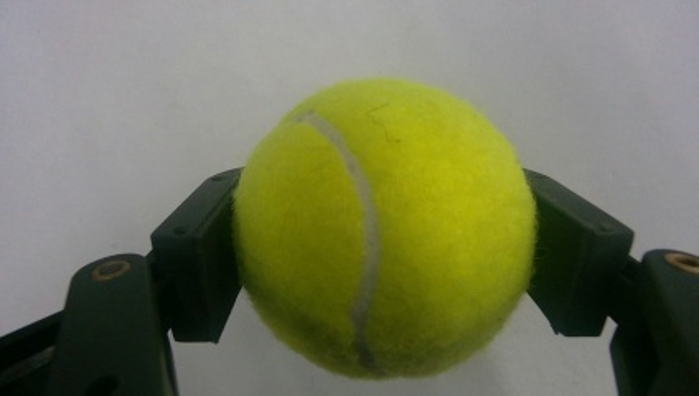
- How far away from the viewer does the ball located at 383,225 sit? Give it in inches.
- 2.5 inches
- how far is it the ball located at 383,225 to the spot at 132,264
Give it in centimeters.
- 5.0 centimeters
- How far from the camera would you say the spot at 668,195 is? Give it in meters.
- 0.143 meters
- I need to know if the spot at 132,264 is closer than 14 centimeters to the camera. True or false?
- true
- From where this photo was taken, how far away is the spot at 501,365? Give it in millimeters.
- 139 millimeters
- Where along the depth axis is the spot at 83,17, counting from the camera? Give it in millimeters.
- 152 millimeters
